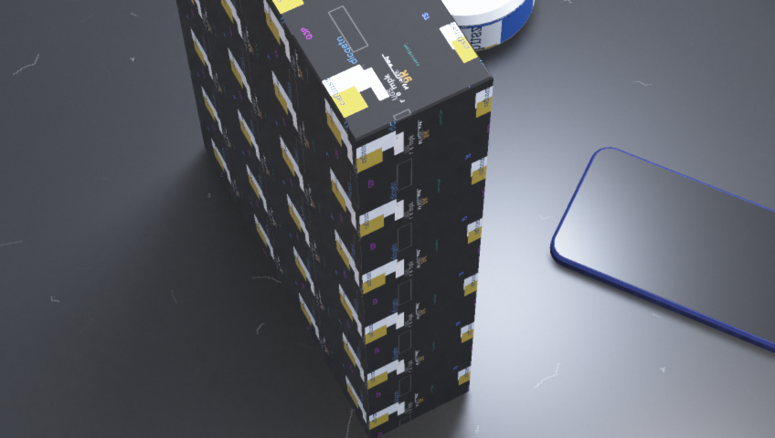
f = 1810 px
Checking: how far is the point at x=576, y=146 from my camera right now? approximately 99.1 cm
Give me the direct distance from the point at x=576, y=146 to the point at x=420, y=28. approximately 33.4 cm
The point at x=353, y=156 closer than 48 cm to the lens? Yes or no? no
Is the point at x=444, y=337 set back farther from the camera than the point at x=420, y=28? Yes or no? yes
